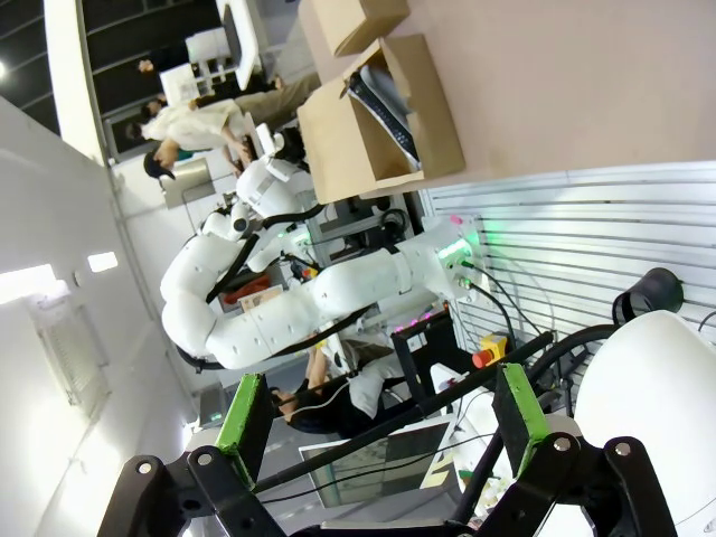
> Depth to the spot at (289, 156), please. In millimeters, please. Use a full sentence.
In camera coordinates, the spot at (289, 156) has a depth of 969 millimeters.
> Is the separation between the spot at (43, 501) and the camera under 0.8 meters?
No.
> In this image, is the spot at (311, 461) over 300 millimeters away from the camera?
Yes.
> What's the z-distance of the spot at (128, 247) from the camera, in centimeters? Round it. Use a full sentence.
The spot at (128, 247) lies at roughly 542 centimeters from the camera.
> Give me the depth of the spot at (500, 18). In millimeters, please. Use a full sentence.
The spot at (500, 18) lies at roughly 441 millimeters from the camera.
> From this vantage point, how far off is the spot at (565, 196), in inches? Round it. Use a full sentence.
Looking through the camera, the spot at (565, 196) is about 25 inches away.
